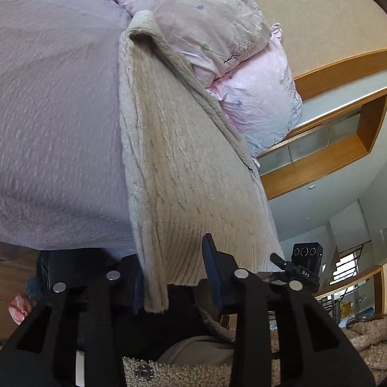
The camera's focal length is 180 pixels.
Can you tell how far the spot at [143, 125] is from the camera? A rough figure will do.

11cm.

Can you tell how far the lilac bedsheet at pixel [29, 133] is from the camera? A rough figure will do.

5cm.

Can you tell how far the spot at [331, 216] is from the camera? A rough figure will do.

271cm.

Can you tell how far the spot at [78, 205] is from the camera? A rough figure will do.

7cm.

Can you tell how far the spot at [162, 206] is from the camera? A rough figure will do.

11cm.

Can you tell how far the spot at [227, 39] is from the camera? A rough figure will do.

37cm.

